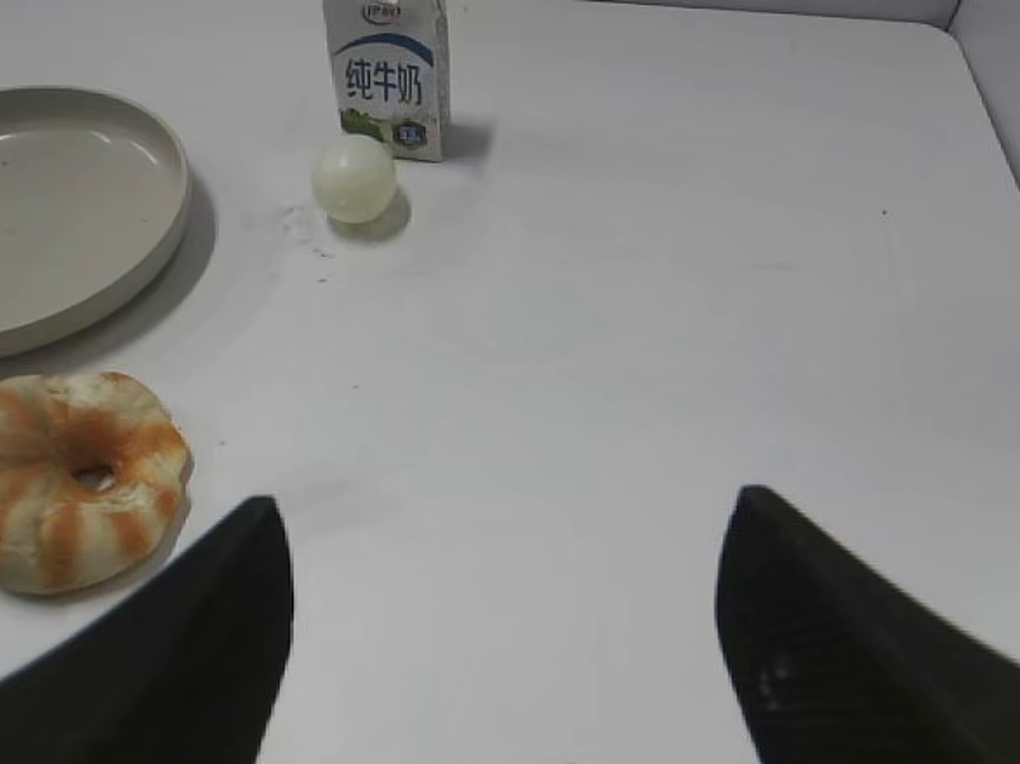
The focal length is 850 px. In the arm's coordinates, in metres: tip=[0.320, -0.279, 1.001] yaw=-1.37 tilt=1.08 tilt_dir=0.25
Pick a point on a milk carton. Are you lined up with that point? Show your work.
Milk carton: at (390, 73)
Going straight down, the gripper lands: below the image
Offset right in the image ~ -0.072 m
Offset up in the image ~ 0.363 m
Image right, in the arm's axes = (cos(yaw), sin(yaw)) = (cos(-1.37), sin(-1.37)) = (0.199, -0.980)
Image up, in the arm's axes = (-sin(yaw), cos(yaw)) = (0.980, 0.199)
Move = offset right * image right + offset up * image up = -0.072 * (0.199, -0.980) + 0.363 * (0.980, 0.199) = (0.341, 0.143) m
New position = tip + move = (0.320, -0.279) + (0.341, 0.143) = (0.661, -0.136) m
Length of the move = sqrt(0.341**2 + 0.143**2) = 0.370 m
Lined up (within 0.02 m)? 0.370 >= 0.02, so no
